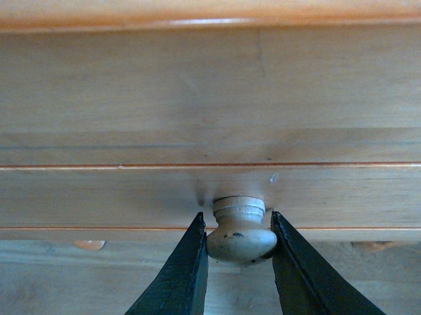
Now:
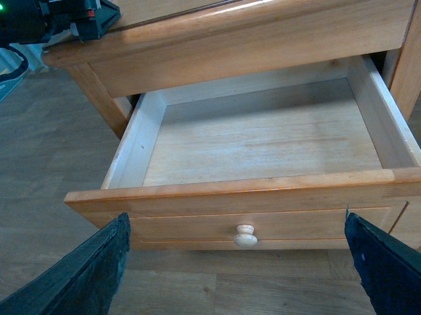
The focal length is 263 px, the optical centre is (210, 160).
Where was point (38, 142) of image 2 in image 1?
out of view
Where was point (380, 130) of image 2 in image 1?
out of view
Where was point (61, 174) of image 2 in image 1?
out of view
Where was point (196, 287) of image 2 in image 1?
out of view
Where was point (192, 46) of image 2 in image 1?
out of view
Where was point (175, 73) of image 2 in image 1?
out of view
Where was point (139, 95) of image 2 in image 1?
out of view
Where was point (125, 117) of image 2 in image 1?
out of view
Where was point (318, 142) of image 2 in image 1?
out of view
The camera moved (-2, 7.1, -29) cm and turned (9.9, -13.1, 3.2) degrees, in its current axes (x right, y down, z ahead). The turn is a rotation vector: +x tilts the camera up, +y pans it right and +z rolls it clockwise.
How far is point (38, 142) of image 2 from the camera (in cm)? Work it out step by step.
Match in image 1: out of view, so can't triangulate
Estimated depth ≈ 119.1 cm
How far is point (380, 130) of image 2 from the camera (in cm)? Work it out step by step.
Match in image 1: out of view, so can't triangulate
Estimated depth ≈ 32.1 cm
